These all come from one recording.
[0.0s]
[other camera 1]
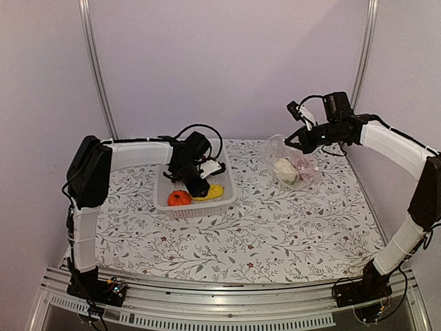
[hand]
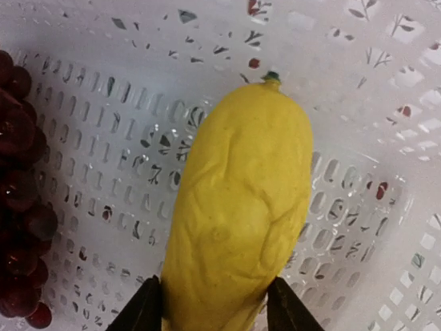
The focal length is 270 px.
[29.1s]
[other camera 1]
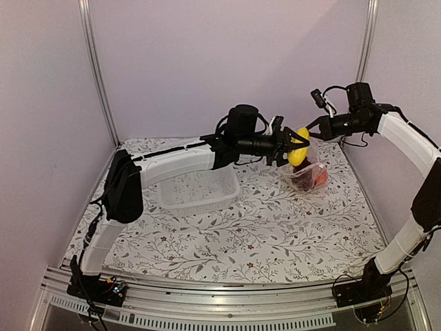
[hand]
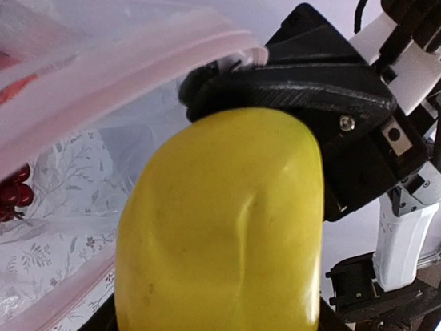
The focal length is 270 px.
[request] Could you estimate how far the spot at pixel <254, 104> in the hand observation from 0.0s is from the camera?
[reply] 0.08 m
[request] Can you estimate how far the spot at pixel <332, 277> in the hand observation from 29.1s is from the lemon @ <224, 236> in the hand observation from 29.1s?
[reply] 0.40 m
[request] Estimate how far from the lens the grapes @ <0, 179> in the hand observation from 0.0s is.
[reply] 0.10 m
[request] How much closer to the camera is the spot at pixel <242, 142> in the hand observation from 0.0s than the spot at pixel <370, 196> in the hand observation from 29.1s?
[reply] 0.04 m
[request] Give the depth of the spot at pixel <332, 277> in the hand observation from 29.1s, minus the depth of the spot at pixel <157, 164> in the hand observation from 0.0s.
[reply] 0.25 m
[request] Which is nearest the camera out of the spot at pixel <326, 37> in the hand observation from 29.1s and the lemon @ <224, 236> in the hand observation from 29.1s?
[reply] the lemon @ <224, 236> in the hand observation from 29.1s
